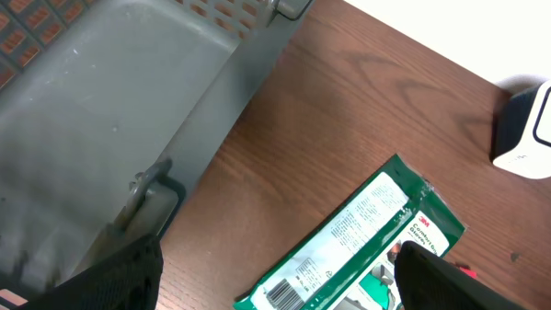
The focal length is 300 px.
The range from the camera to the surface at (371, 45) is 19.1 inches.
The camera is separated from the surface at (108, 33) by 15.1 inches.
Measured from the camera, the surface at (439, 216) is 15.9 inches away.
